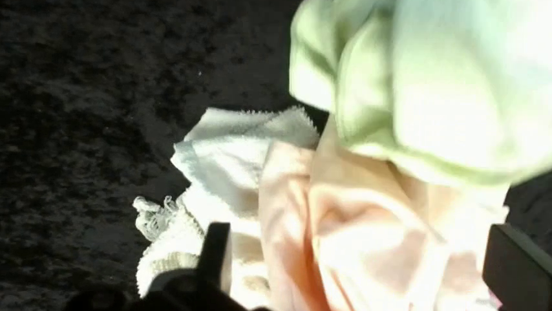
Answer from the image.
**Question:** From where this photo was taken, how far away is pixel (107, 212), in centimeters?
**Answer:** 41.2 centimeters

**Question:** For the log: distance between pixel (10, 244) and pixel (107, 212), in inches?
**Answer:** 4.0 inches

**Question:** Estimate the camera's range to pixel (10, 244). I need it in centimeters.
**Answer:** 43.0 centimeters

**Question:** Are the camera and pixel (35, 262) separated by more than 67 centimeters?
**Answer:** no

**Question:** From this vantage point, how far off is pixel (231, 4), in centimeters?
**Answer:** 31.8 centimeters

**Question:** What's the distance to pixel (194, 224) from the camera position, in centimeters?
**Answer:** 37.8 centimeters

